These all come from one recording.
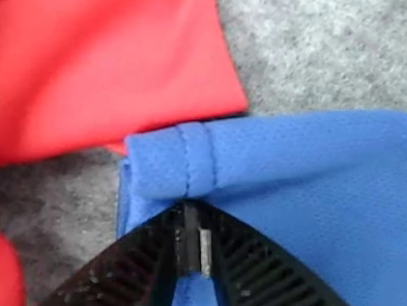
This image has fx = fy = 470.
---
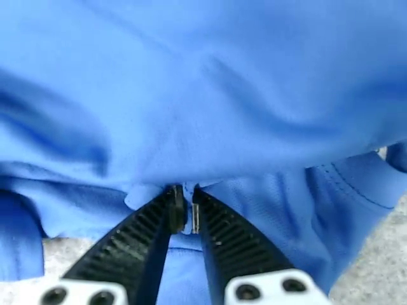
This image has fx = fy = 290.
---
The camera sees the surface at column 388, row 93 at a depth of 4 inches.
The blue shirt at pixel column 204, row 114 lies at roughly 4 inches from the camera.
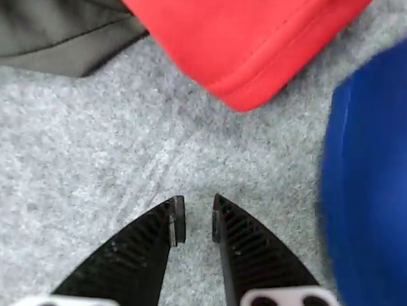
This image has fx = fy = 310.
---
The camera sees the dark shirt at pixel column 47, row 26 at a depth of 5 inches.
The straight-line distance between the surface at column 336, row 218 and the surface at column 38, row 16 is 5 inches.
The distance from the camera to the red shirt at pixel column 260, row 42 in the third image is 4 inches.
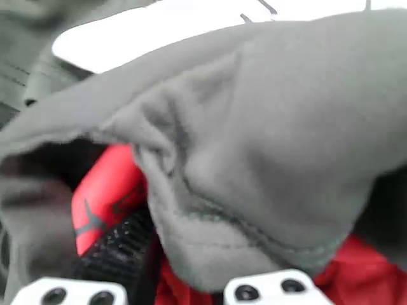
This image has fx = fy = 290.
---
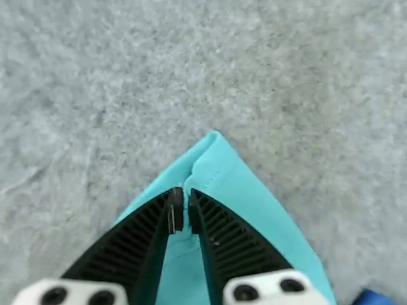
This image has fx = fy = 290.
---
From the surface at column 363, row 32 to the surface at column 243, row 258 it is 5 inches.
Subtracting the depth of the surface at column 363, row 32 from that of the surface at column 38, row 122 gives -1 inch.
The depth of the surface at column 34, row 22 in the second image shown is 4 inches.
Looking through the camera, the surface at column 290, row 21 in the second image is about 4 inches away.
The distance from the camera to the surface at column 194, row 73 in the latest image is 5 inches.
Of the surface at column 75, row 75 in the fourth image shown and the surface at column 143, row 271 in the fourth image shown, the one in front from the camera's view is the surface at column 143, row 271 in the fourth image shown.
